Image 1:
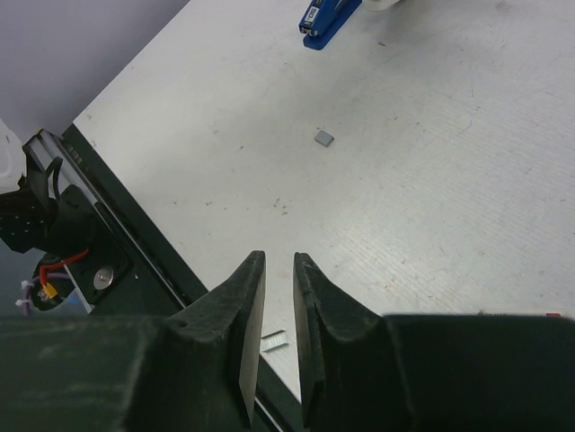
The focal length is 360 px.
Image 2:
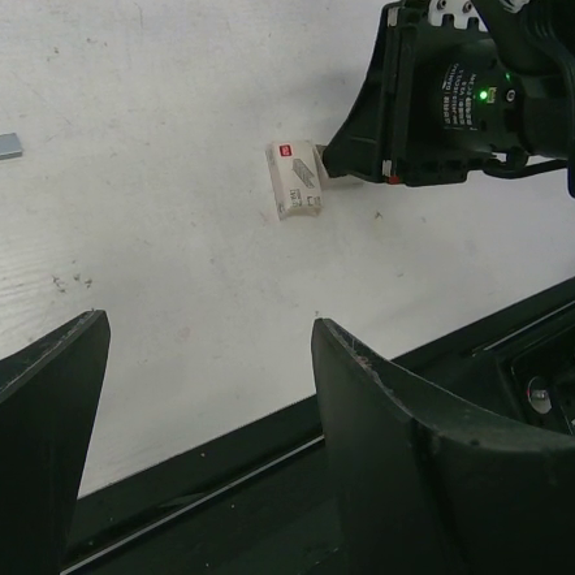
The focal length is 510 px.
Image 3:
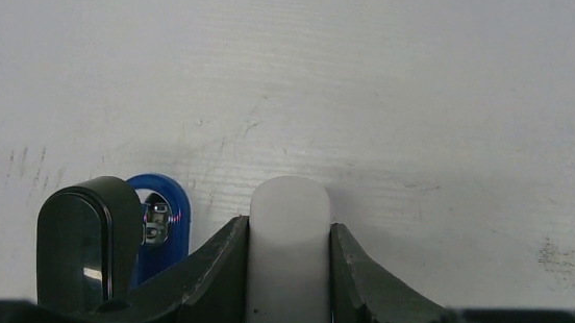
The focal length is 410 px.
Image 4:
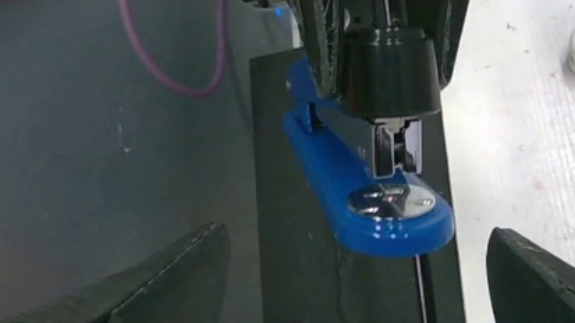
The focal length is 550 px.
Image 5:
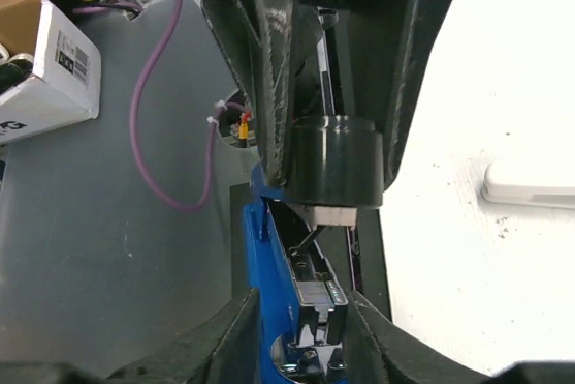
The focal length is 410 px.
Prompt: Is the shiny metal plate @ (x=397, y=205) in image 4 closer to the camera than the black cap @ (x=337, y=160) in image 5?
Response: no

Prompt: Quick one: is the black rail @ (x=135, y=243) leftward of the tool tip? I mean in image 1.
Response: yes

